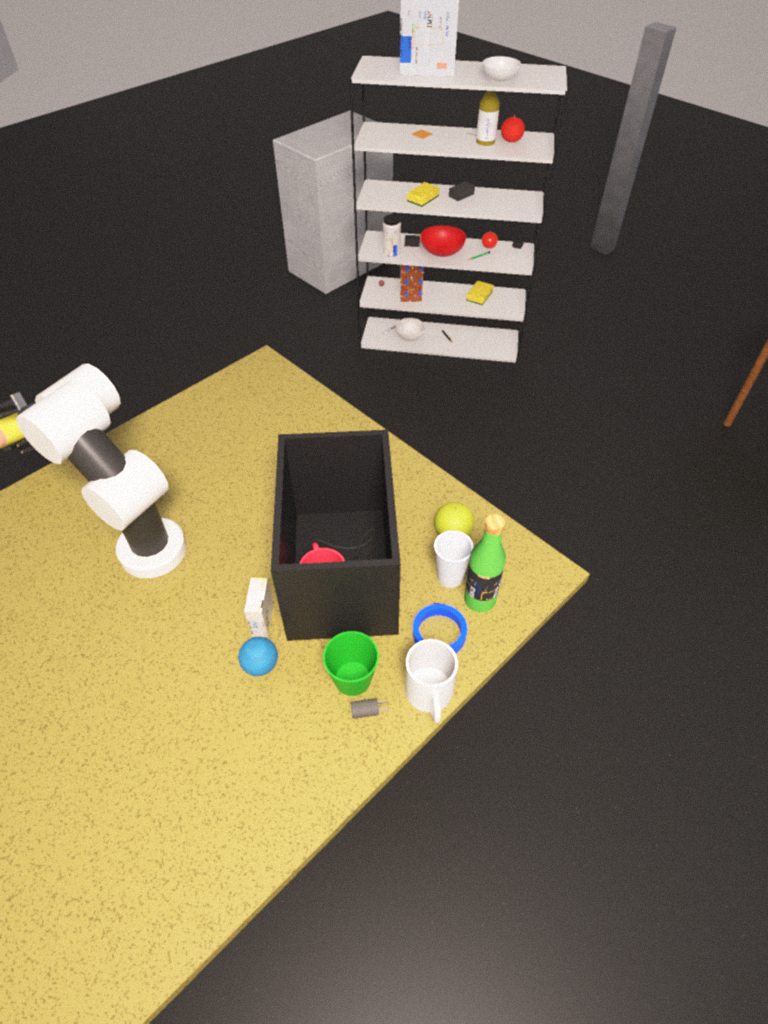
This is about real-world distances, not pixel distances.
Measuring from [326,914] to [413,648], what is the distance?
85.2cm

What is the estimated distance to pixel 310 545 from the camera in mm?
1337

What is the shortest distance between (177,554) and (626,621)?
1.359m

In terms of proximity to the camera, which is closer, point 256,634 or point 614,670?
point 256,634

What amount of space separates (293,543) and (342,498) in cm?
14.2

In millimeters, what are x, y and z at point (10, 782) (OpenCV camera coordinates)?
(-581, 421, 1052)

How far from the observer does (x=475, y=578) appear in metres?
1.170

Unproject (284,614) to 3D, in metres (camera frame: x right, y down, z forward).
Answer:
(-0.167, 0.172, 1.136)

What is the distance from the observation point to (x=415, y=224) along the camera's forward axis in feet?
11.527

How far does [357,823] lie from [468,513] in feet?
2.868

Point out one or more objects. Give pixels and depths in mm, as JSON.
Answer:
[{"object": "bottle", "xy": [486, 567], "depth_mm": 1134}]

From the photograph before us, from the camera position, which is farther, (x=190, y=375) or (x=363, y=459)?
(x=190, y=375)

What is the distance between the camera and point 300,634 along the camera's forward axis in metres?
1.191

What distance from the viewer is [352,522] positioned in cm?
137.3

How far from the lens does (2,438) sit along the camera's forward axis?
4.523 ft

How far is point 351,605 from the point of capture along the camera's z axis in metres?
1.127

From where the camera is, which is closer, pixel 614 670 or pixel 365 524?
pixel 365 524

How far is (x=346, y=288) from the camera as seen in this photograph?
3.142 m
